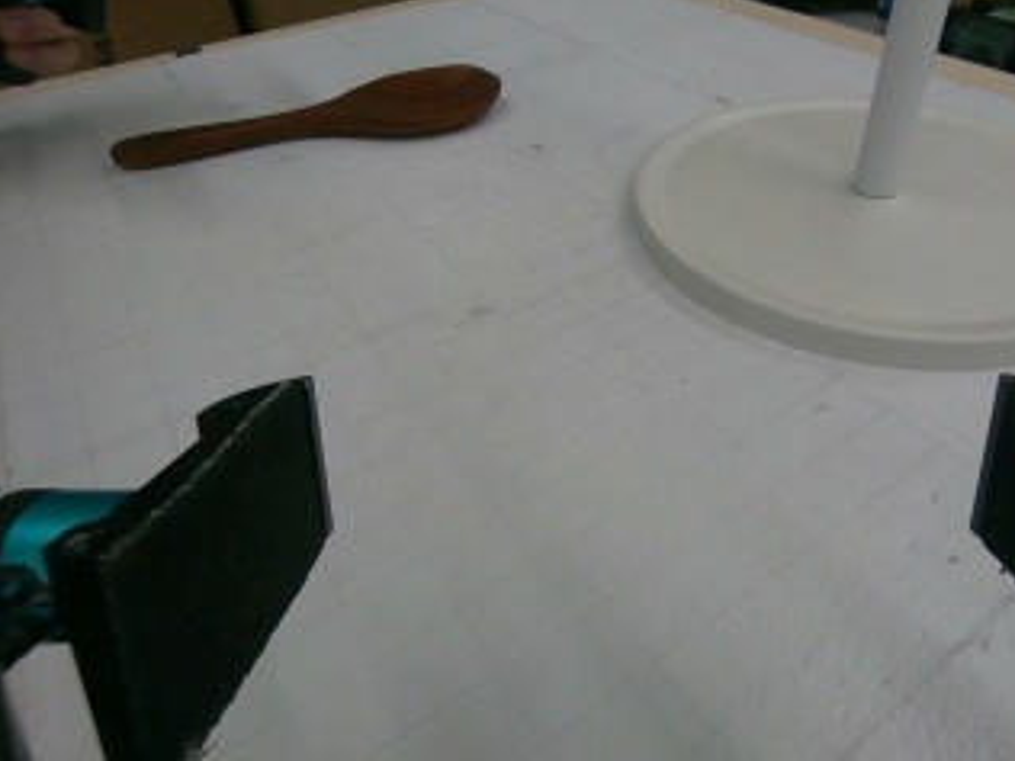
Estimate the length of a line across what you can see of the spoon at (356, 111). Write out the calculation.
Physical span ≈ 21.3 cm
Opposite edges: (113, 146), (497, 91)
Apparent span = sqrt((497 - 113)^2 + (146 - 91)^2) = 388 px
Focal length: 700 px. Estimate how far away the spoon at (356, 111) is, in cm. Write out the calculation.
Distance = focal length * physical span / apparent span = 700 * 21.3 / 388 = 38.4 cm
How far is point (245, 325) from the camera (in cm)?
26.8
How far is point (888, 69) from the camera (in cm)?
26.9
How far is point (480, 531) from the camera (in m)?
0.193
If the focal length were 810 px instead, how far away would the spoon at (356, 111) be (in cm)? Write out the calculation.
Distance = focal length * physical span / apparent span = 810 * 21.3 / 388 = 44.5 cm
